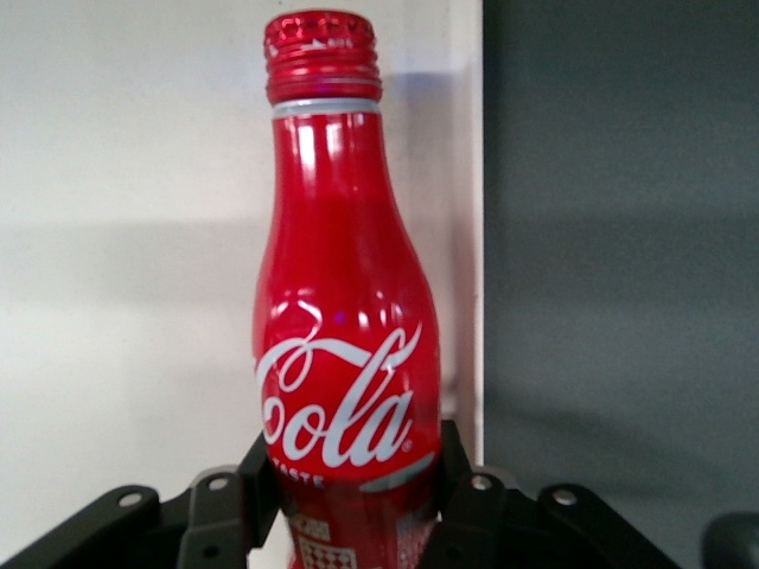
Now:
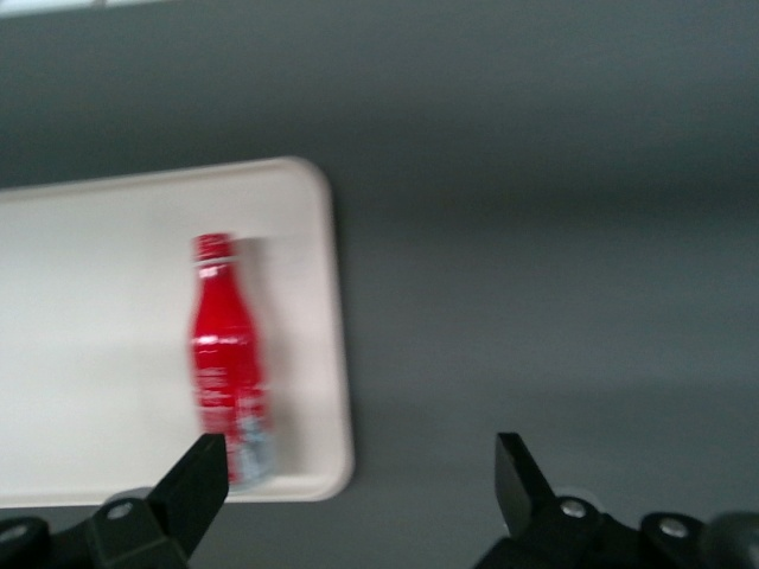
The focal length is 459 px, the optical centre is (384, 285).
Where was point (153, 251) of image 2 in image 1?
[93, 88]
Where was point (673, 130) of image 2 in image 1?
out of view
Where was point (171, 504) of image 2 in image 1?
on the gripper
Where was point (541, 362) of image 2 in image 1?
out of view
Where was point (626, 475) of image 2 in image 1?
out of view
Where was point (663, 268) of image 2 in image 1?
out of view
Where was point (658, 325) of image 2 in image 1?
out of view
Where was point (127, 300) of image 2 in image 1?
[44, 198]
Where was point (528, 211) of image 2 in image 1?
out of view
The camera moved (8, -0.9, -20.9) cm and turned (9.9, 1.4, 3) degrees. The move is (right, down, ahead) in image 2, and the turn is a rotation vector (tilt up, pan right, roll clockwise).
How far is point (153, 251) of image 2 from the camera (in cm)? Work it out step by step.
Match in image 1: (93, 88)
Lens distortion: small
Corrected for the turn = (93, 88) rotated by (-9.9, -1.4, -3) degrees = (86, 189)
Parallax in x = 86 - 153 = -67 px
Pixels from centre = 86 - 384 = -298 px
Depth = (focal length * move right - pixels from centre * move ahead) / parallax = (459 * 8 - (-298) * (-20.9)) / (-67) = (3672 - 6228.2) / (-67) = -2556.2 / (-67) = 38.2 cm
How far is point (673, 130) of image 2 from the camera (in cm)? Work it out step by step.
Match in image 1: out of view, so can't triangulate
Estimated depth: about 34.2 cm
